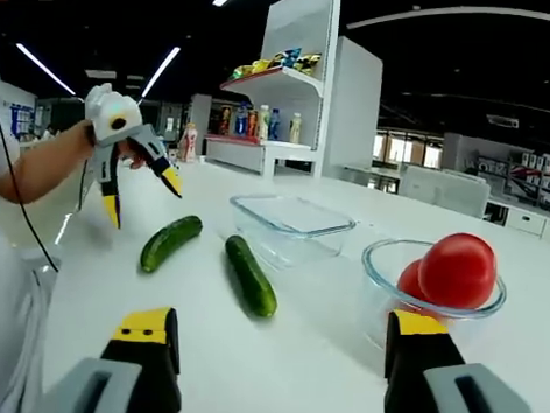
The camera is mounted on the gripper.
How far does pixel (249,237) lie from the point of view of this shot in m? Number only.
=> 0.41
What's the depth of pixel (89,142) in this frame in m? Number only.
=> 0.32
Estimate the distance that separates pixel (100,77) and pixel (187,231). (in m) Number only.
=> 6.41
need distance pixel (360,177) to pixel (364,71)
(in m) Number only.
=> 1.55
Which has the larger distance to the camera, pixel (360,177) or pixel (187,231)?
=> pixel (360,177)
